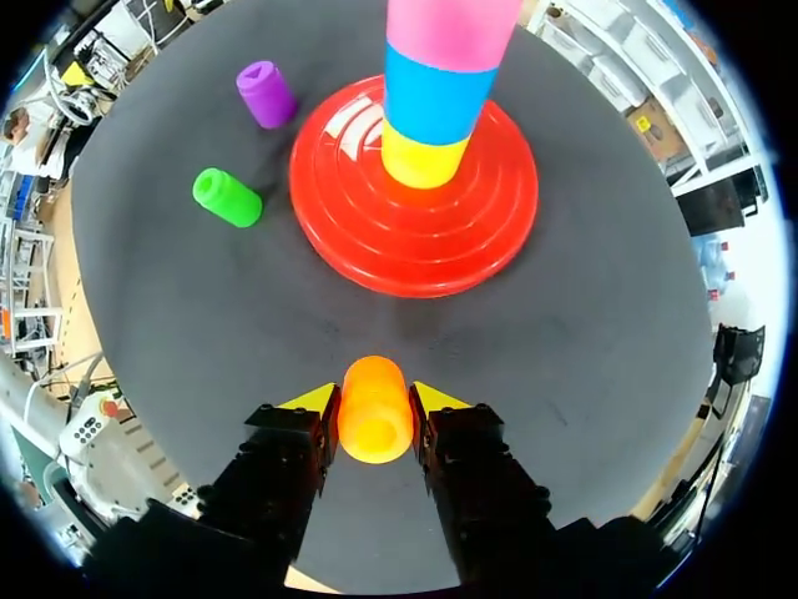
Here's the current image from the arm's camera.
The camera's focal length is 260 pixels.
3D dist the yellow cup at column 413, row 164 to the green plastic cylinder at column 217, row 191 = 10.9 cm
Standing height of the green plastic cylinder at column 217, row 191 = 5.2 cm
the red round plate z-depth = 14.1 cm
